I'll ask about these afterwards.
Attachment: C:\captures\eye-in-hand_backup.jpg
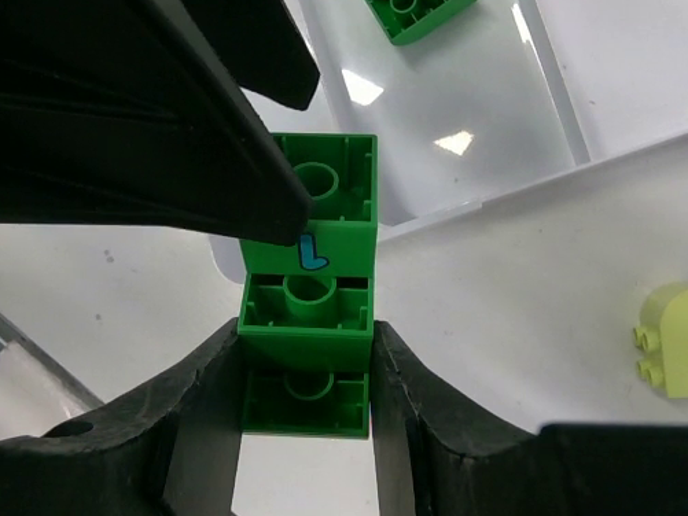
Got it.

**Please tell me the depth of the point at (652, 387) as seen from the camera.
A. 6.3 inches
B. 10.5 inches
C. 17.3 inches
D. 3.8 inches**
B

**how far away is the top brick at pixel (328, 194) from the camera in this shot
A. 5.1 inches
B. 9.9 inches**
A

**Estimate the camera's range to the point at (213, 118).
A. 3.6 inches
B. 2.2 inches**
A

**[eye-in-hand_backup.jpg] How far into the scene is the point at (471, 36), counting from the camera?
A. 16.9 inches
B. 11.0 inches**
B

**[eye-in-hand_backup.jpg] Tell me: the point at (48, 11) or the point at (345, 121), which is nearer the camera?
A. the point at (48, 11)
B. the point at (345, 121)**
A

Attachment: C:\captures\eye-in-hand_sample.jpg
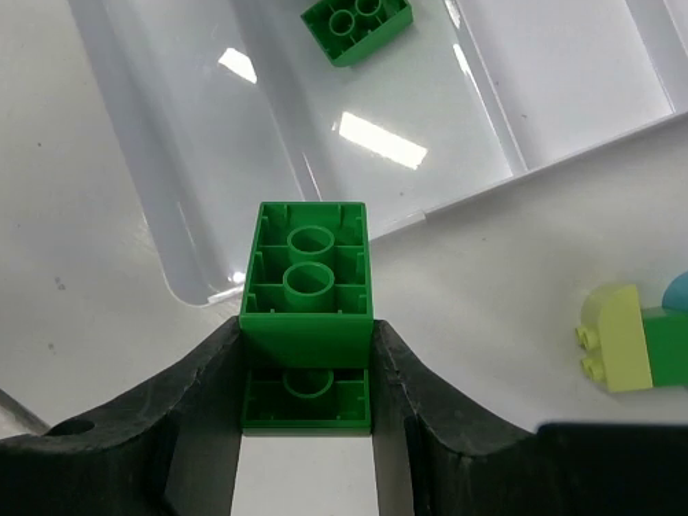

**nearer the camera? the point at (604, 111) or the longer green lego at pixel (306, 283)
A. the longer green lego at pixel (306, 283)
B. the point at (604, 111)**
A

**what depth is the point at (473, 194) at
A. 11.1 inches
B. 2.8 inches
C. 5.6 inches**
A

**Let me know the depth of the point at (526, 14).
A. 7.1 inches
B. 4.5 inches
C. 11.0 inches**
C

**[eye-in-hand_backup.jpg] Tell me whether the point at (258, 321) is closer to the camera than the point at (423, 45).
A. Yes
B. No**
A

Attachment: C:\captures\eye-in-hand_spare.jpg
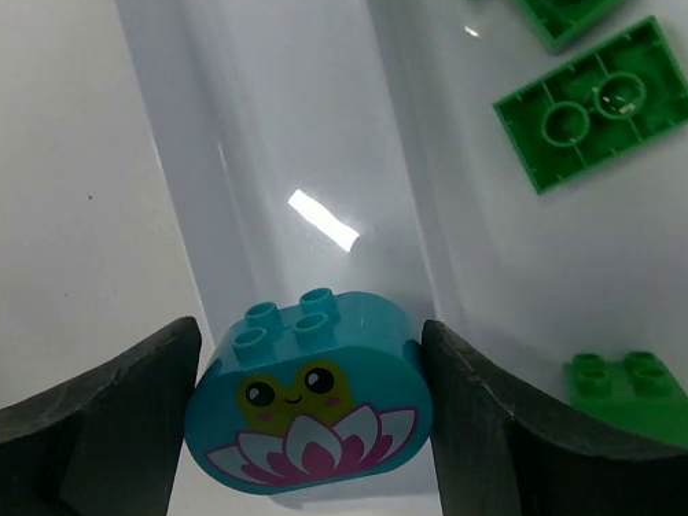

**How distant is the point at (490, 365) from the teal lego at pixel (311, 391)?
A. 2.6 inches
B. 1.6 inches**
B

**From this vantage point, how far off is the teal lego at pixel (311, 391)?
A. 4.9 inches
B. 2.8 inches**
A

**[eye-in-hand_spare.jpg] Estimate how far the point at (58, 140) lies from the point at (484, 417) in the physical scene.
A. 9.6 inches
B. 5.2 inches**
A

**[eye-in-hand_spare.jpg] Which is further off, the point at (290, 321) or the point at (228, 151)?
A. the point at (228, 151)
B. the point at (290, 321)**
A

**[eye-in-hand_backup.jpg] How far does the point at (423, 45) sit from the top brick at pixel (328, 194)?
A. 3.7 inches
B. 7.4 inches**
B

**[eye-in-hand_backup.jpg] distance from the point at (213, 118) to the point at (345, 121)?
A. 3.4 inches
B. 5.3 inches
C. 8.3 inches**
C

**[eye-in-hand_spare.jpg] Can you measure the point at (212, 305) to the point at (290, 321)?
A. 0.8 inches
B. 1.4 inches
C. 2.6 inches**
C

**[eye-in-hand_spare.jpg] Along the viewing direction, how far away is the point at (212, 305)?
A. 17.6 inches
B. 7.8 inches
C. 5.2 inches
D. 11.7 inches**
B

